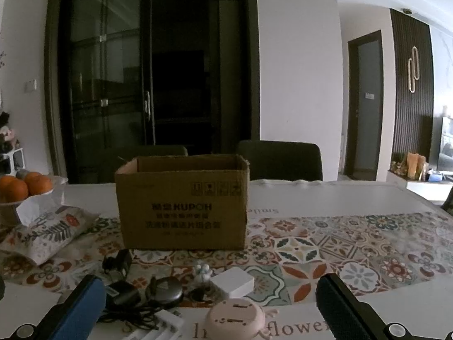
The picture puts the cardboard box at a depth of 16.5 inches.
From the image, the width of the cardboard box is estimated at 8.7 inches.
